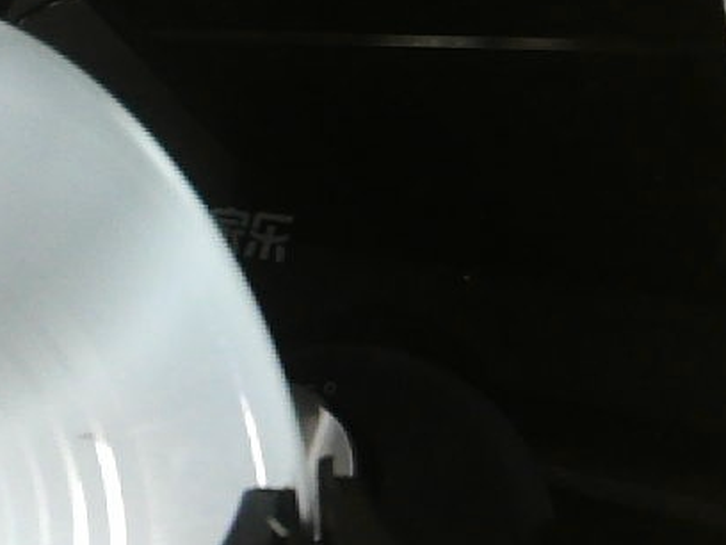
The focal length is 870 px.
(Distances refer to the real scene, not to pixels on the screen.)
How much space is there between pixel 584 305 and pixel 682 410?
34 millimetres

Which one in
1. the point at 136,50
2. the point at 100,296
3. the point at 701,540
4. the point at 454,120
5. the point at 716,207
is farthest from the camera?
the point at 136,50

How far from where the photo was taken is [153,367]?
0.427 ft

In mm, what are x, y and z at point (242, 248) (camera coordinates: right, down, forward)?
(-36, -7, 264)

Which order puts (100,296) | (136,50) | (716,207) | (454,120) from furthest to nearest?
1. (136,50)
2. (454,120)
3. (716,207)
4. (100,296)

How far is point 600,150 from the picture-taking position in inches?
9.45

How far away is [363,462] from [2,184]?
0.431 ft

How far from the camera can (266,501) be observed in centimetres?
10.5

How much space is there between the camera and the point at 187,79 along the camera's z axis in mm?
289

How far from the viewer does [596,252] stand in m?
0.23

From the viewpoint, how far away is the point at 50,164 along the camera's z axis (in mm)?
133

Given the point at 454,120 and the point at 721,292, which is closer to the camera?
the point at 721,292

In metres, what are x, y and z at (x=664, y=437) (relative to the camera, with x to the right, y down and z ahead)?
(0.071, 0.039, 0.214)

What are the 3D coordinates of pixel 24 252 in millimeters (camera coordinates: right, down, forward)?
(-54, -3, 135)

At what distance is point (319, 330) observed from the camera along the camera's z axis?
0.25 metres

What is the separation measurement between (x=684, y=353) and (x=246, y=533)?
0.498ft

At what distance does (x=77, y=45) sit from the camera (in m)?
0.31

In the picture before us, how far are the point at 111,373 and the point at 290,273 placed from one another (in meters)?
0.13

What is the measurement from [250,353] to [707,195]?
14.8 cm

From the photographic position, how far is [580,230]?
0.772ft

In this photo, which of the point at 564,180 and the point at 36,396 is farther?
the point at 564,180

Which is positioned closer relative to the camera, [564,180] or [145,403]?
[145,403]

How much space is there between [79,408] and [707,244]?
15.9 cm
